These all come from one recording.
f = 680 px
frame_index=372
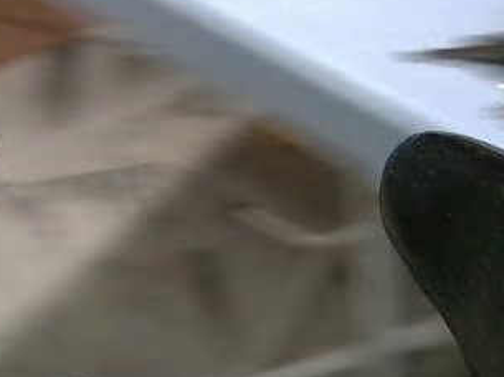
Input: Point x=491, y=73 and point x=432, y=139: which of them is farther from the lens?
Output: point x=491, y=73
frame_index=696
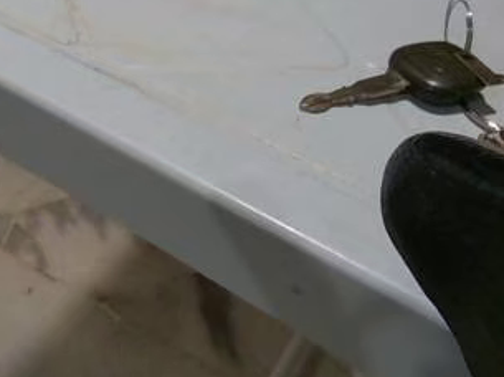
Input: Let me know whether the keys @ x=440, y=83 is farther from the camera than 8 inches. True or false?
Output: true
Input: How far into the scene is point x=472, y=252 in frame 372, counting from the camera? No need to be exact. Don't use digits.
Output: three inches
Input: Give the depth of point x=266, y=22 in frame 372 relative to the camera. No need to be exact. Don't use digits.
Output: fourteen inches
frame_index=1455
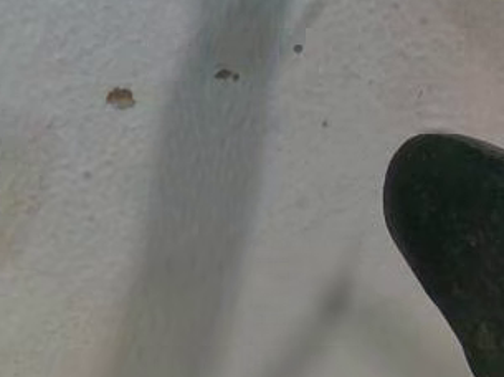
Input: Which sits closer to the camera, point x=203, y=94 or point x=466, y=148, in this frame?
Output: point x=466, y=148
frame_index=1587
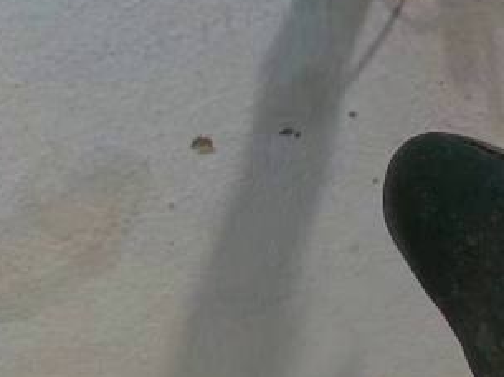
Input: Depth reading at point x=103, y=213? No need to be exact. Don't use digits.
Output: nine inches
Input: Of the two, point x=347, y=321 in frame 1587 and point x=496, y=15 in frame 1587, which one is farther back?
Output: point x=347, y=321 in frame 1587
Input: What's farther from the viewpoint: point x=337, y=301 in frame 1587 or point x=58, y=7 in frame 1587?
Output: point x=337, y=301 in frame 1587
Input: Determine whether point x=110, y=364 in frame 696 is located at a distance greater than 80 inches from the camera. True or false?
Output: false
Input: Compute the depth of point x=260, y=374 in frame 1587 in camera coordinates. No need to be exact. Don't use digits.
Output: twelve inches
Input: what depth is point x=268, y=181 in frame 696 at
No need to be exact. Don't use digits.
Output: nine inches
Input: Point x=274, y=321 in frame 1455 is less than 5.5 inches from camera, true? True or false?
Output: false
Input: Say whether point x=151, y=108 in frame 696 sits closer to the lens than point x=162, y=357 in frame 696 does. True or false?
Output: true
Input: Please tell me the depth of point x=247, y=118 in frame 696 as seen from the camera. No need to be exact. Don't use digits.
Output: ten inches
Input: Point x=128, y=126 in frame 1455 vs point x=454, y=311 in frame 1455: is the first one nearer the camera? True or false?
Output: false
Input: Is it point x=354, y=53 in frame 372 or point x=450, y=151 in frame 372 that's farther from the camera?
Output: point x=354, y=53 in frame 372
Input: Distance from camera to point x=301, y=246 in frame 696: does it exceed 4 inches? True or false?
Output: true
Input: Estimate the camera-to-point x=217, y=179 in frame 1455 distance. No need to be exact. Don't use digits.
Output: nine inches
